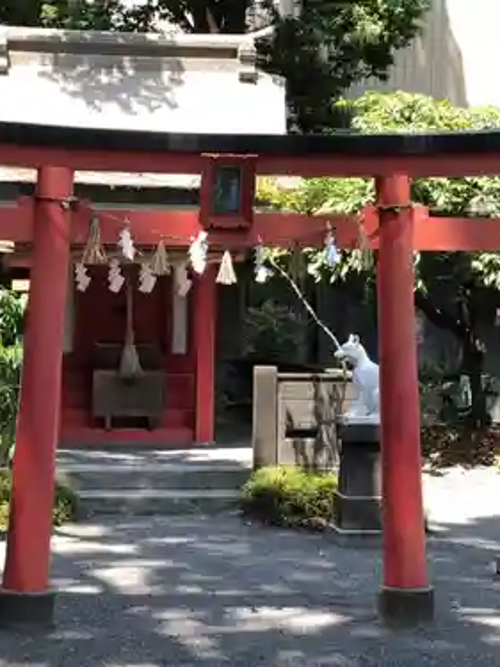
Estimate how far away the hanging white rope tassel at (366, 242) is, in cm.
819.5
